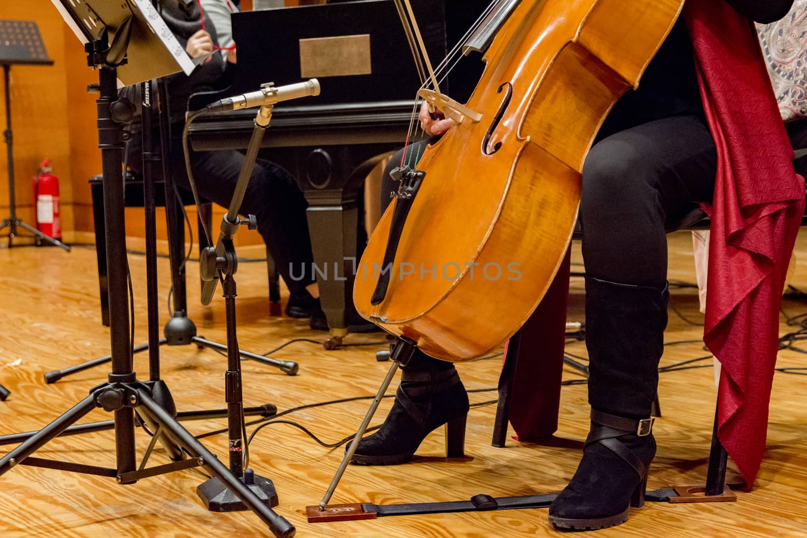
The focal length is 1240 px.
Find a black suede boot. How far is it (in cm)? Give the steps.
Location: (617, 405)
Edges: (597, 528), (633, 286)
Size in pixels = sqrt((633 - 597)**2 + (528 - 286)**2) = 245 px
Physical size ~ 42.3 cm
Distance from the camera = focal length * physical size / size in pixels = 1240 * 42.3 / 245 = 214.1 cm
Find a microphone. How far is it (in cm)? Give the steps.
Location: (266, 96)
Edges: (207, 108), (319, 84)
Size in pixels = sqrt((319 - 207)**2 + (108 - 84)**2) = 115 px
Physical size ~ 18.7 cm
Distance from the camera = focal length * physical size / size in pixels = 1240 * 18.7 / 115 = 201.6 cm
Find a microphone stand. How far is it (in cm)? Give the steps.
Location: (225, 272)
Edges: (228, 511), (261, 107)
Size in pixels = sqrt((261 - 228)**2 + (511 - 107)**2) = 405 px
Physical size ~ 69.7 cm
Distance from the camera = focal length * physical size / size in pixels = 1240 * 69.7 / 405 = 213.4 cm
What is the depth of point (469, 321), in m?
2.026
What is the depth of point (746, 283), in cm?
216.2
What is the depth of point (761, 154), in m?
2.175
